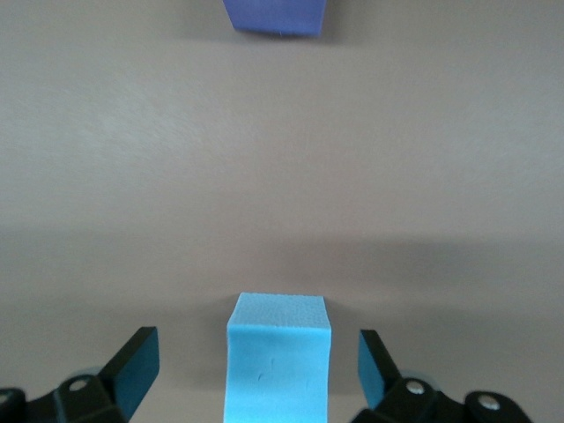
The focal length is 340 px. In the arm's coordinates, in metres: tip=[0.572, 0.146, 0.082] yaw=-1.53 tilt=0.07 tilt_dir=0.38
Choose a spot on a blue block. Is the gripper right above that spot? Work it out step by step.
Blue block: pixel (278, 334)
Where the gripper would land: (269, 297)
Offset right in the image ≈ 0.007 m
Offset up in the image ≈ -0.009 m
Image right, in the arm's axes = (cos(yaw), sin(yaw)) = (cos(-1.53), sin(-1.53)) = (0.041, -0.999)
Image up, in the arm's axes = (-sin(yaw), cos(yaw)) = (0.999, 0.041)
Move = offset right × image right + offset up × image up = 0.007 × (0.041, -0.999) + (-0.009) × (0.999, 0.041) = (-0.009, -0.007) m
Goal = tip + move = (0.572, 0.146) + (-0.009, -0.007) = (0.563, 0.139) m
Length of the move = √((-0.009)² + (-0.007)²) = 0.011 m
Lined up (within 0.02 m)? 0.011 < 0.02, so yes
